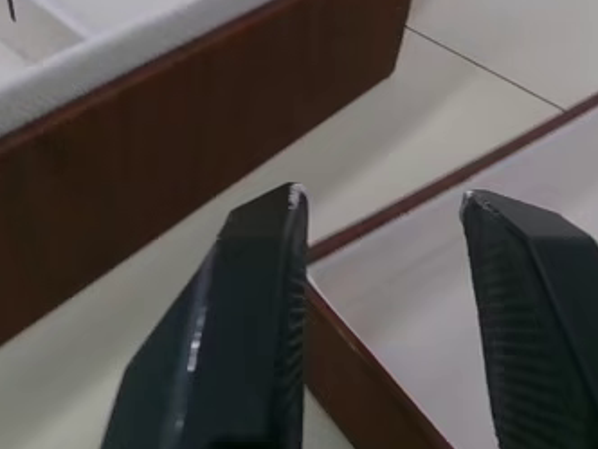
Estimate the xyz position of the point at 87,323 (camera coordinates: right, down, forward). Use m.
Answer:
(-0.046, 0.021, 0.158)

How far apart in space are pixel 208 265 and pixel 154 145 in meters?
0.084

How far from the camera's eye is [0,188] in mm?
129

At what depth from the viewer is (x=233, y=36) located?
0.152m

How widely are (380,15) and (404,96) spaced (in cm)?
3.3

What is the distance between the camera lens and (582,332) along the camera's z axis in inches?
2.53

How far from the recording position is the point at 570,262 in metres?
0.072

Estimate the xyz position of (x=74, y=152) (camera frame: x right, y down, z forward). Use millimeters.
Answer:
(-43, -14, 137)

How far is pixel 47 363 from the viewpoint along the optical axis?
0.152 metres

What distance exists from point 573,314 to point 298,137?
0.143 metres

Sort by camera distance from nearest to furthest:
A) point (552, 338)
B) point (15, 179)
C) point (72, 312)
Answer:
point (552, 338) < point (15, 179) < point (72, 312)

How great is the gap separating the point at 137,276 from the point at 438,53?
0.437 feet

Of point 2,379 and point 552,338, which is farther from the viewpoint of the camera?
point 2,379

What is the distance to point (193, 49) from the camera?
0.481 ft

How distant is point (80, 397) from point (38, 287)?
0.024m

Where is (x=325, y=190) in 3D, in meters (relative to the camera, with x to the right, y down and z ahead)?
(0.007, -0.009, 0.191)

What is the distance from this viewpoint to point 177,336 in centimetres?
6.9

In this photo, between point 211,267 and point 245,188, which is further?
point 245,188

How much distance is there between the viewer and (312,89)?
0.192 meters

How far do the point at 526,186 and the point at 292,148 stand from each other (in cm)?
6.6

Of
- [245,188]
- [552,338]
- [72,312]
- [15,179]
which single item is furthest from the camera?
[245,188]

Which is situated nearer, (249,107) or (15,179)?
(15,179)

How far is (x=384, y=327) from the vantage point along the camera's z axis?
0.526ft
